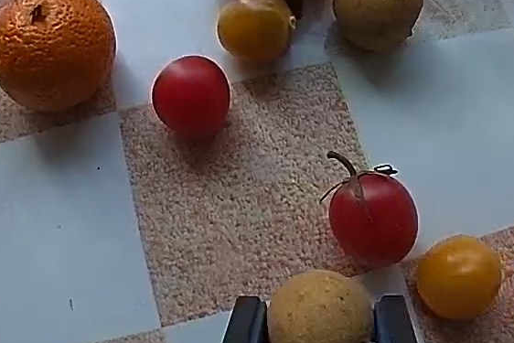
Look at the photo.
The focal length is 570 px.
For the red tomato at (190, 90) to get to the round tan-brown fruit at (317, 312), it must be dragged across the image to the right.
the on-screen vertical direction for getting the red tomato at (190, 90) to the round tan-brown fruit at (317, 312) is down
